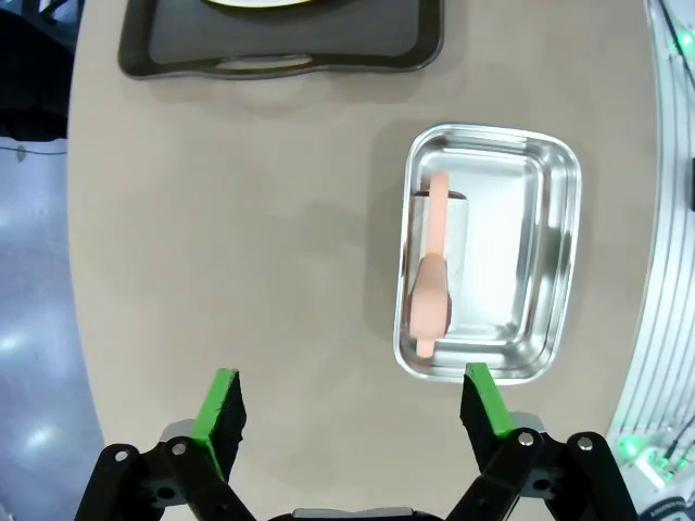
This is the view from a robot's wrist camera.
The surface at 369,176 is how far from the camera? 31.2 cm
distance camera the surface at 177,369 36.8 cm
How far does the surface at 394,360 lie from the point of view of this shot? 34.1 cm
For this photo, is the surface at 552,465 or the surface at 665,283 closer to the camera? the surface at 552,465
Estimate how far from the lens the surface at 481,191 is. 30.4 cm
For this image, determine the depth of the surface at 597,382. 32.4 cm
